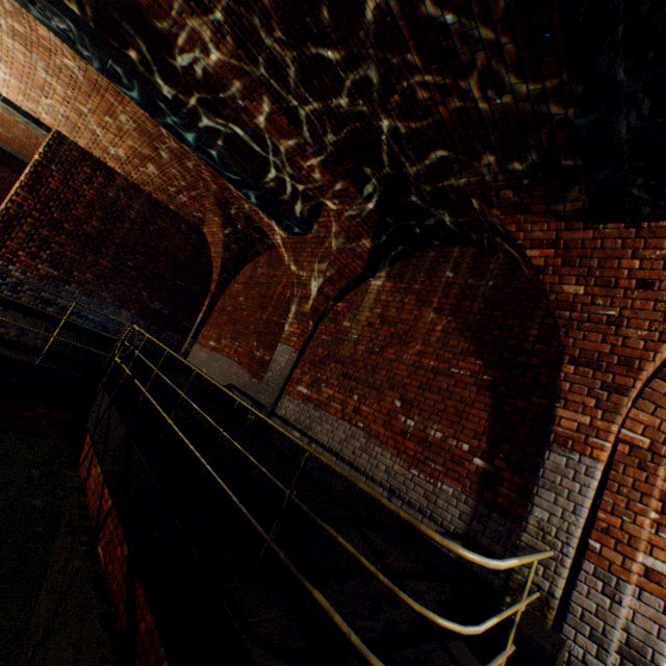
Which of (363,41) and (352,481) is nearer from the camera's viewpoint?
(352,481)

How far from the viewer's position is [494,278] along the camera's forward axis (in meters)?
4.80

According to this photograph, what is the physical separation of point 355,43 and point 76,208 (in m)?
7.85

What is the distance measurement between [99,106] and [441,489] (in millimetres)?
8685

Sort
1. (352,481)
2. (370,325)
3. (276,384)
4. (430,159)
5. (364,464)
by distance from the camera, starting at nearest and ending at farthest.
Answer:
(352,481) → (430,159) → (364,464) → (370,325) → (276,384)

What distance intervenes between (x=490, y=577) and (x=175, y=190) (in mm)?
9604

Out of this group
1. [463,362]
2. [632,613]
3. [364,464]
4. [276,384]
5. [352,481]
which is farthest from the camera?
[276,384]

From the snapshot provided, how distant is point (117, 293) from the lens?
8.68 m

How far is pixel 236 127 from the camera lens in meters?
4.65

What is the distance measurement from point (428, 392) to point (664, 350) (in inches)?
97.4

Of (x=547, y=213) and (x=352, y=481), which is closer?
(x=352, y=481)

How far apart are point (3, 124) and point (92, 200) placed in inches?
184

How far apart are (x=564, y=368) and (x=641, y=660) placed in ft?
7.94

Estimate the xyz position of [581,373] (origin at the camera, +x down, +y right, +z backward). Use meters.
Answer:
(0.41, 2.56, -3.44)

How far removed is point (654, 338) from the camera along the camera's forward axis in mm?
3074

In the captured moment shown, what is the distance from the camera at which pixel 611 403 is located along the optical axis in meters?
3.22

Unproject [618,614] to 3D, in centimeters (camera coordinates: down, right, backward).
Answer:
(233, 237, -276)

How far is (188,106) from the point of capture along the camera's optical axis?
14.9ft

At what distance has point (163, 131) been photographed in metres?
5.84

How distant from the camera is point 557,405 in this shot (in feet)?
11.5

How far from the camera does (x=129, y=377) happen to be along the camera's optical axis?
7918mm

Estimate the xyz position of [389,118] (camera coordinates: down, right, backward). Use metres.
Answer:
(-2.37, 0.62, -3.67)

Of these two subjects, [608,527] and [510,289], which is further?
[510,289]
